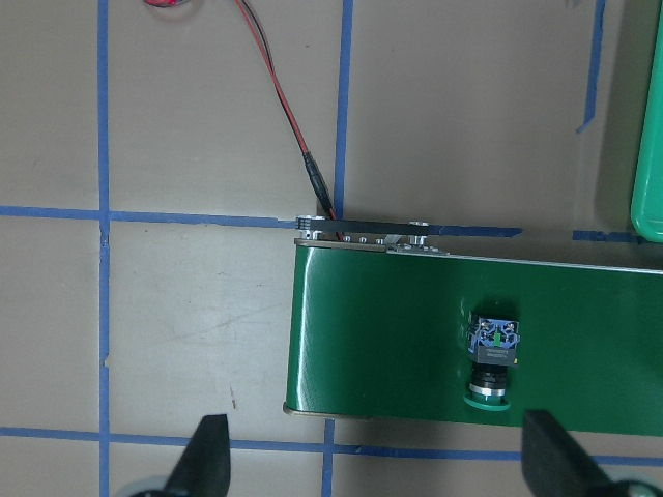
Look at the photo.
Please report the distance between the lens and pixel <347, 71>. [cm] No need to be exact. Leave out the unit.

47

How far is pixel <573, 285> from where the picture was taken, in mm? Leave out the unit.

417

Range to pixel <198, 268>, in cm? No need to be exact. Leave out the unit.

49

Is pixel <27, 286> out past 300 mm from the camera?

yes

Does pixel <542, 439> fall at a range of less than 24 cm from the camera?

yes

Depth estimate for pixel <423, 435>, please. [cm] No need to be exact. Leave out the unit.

51

